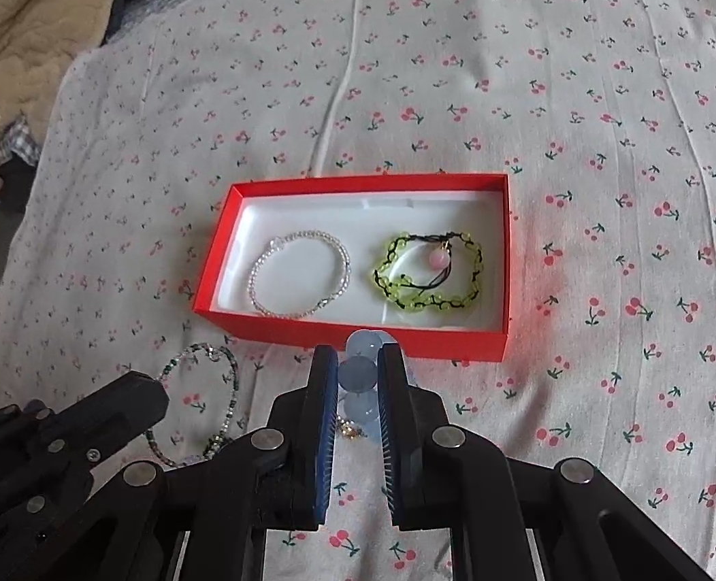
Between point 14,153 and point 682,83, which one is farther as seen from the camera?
point 14,153

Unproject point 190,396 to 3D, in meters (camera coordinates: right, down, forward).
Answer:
(-0.120, 0.079, 0.281)

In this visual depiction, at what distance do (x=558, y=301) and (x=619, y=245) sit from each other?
58 mm

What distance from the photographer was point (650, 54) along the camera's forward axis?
0.864 feet

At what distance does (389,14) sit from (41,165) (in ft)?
2.11

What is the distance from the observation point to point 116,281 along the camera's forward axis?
0.34 meters

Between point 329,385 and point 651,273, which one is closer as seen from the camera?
point 329,385

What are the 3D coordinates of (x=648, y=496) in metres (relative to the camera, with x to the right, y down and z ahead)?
(0.158, 0.118, 0.169)

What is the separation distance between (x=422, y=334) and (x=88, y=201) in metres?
0.44

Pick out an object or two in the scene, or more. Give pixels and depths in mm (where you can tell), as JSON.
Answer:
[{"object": "green braided bracelet", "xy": [429, 277]}, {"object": "thin beaded bracelet", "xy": [208, 403]}, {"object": "red box", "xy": [451, 345], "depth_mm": 214}, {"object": "pearl bracelet", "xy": [301, 275]}, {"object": "cherry-print sheet", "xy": [644, 132], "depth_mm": 246}, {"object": "blue bead bracelet", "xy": [358, 377]}]

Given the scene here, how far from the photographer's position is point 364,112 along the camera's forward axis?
0.32 meters

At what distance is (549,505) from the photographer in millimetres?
66

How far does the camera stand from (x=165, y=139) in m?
0.41

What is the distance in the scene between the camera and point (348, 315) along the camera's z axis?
0.23 metres

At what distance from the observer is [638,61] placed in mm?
268

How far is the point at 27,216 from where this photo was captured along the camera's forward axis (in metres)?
0.54

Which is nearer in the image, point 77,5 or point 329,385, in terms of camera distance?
point 329,385

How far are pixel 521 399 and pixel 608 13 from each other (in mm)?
352
